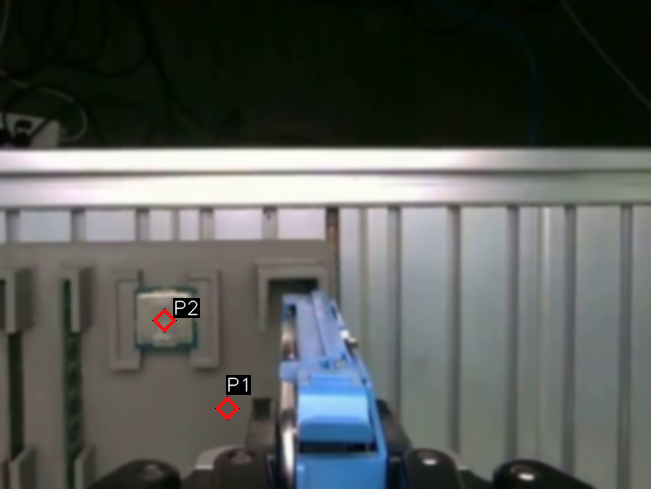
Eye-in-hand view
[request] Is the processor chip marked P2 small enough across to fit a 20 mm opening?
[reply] No.
